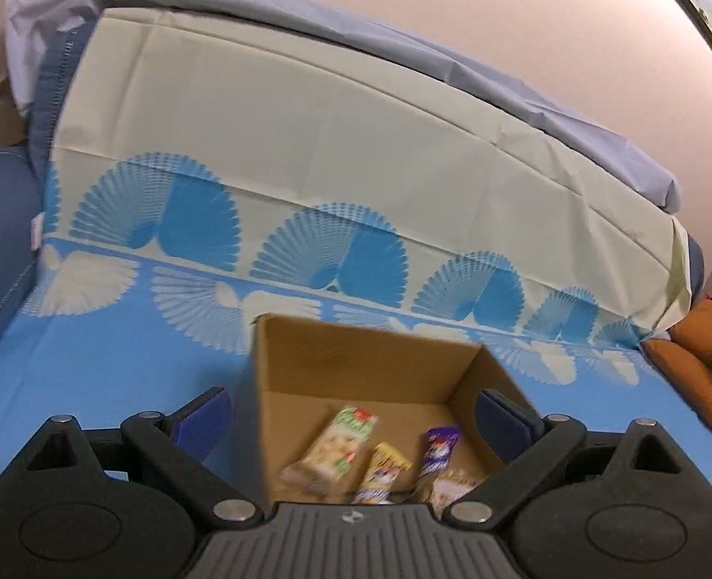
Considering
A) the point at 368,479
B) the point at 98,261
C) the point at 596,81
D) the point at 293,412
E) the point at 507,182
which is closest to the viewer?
the point at 368,479

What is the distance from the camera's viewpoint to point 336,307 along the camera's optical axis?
0.668 m

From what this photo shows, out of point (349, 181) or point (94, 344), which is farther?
point (349, 181)

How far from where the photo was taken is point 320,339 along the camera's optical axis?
1.346ft

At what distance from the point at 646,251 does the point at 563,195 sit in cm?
42.2

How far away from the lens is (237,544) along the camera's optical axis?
50 mm

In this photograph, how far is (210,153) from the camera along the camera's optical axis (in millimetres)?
545

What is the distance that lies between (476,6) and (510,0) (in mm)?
101

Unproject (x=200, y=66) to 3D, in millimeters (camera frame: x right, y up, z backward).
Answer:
(-231, 331, -501)

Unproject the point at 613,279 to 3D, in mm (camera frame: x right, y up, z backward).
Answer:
(668, 28, -895)

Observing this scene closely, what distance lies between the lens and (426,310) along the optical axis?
2.466 ft

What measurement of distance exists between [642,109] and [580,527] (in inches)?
51.66

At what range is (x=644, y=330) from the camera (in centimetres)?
101.1

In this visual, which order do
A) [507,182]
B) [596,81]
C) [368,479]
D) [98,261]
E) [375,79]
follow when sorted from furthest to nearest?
[596,81] > [507,182] > [375,79] > [98,261] > [368,479]

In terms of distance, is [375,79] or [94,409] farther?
[375,79]

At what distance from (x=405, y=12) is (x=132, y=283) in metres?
0.700

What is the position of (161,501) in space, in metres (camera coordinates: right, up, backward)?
(-0.034, -0.037, -0.057)

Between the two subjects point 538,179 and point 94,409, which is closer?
point 94,409

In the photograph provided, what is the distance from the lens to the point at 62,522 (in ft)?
0.148

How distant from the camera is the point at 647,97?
0.883 m

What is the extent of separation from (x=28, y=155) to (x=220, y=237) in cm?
34.9

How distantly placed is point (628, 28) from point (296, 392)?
1.259 metres

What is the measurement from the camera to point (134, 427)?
8.5cm
